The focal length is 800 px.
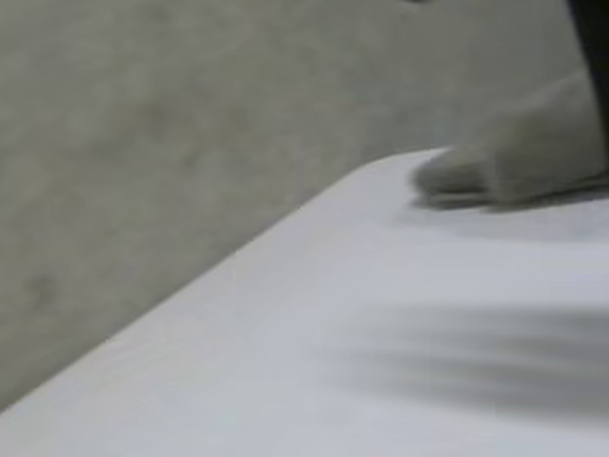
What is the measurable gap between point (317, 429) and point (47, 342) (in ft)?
1.145

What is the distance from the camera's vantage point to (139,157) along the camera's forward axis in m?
0.766

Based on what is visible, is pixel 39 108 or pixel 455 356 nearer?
pixel 455 356

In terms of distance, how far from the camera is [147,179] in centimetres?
77.0

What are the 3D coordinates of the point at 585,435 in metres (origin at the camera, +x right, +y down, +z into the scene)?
(0.119, 0.088, 0.355)

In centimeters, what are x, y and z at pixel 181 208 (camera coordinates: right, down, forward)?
(-12.4, -2.1, 79.7)

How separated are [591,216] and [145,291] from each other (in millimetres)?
411

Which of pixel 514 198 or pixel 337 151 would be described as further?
pixel 337 151

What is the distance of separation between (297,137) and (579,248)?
0.440 metres

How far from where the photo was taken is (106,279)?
0.737m

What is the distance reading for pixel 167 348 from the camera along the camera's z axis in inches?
25.31

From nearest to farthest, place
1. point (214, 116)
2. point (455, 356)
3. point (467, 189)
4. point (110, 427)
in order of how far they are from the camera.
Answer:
point (455, 356)
point (110, 427)
point (467, 189)
point (214, 116)

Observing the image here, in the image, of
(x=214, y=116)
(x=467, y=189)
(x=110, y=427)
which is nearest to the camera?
(x=110, y=427)

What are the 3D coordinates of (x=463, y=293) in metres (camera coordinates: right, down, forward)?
(0.102, 0.041, 0.527)

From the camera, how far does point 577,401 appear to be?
379 mm

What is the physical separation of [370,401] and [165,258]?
15.03 inches

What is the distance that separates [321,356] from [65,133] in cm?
34.4

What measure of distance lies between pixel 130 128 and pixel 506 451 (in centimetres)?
51.0

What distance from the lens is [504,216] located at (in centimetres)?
62.1

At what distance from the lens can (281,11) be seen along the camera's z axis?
35.29 inches

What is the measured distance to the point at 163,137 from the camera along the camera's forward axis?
0.785 m

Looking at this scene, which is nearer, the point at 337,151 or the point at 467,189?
the point at 467,189

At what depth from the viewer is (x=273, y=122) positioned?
88.3 cm
